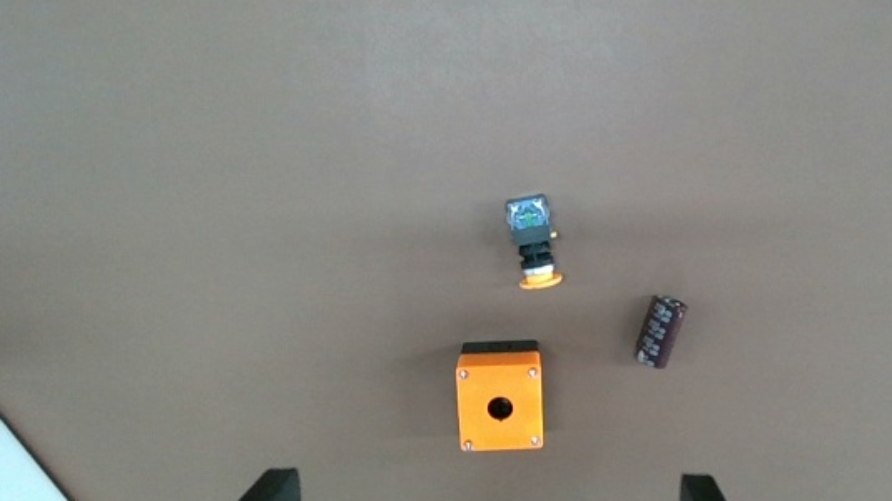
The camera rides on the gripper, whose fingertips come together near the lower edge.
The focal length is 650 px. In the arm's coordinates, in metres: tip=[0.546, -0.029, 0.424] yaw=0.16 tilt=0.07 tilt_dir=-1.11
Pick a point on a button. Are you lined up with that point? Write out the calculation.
Button: pixel (533, 242)
Spot straight below the gripper: (511, 236)
Error right in the picture ~ 0.019 m
Error up in the picture ~ -0.003 m
Picture right, in the arm's axes = (cos(yaw), sin(yaw)) = (cos(0.16), sin(0.16)) = (0.987, 0.159)
Picture up, in the arm's axes = (-sin(yaw), cos(yaw)) = (-0.159, 0.987)
Move = error right * picture right + error up * picture up = 0.019 * (0.987, 0.159) + (-0.003) * (-0.159, 0.987) = (0.019, 0.000) m
Goal = tip + move = (0.546, -0.029) + (0.019, 0.000) = (0.565, -0.029) m
Length of the move = sqrt(0.019**2 + 0.000**2) = 0.019 m
Lined up (within 0.02 m)? 0.019 < 0.02, so yes
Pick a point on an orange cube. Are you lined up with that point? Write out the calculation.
Orange cube: pixel (501, 398)
Spot straight below the gripper: (511, 236)
Error right in the picture ~ -0.011 m
Error up in the picture ~ -0.135 m
Picture right, in the arm's axes = (cos(yaw), sin(yaw)) = (cos(0.16), sin(0.16)) = (0.987, 0.159)
Picture up, in the arm's axes = (-sin(yaw), cos(yaw)) = (-0.159, 0.987)
Move = error right * picture right + error up * picture up = -0.011 * (0.987, 0.159) + (-0.135) * (-0.159, 0.987) = (0.011, -0.135) m
Goal = tip + move = (0.546, -0.029) + (0.011, -0.135) = (0.557, -0.164) m
Length of the move = sqrt(0.011**2 + (-0.135)**2) = 0.135 m
Lined up (within 0.02 m)? 0.135 >= 0.02, so no
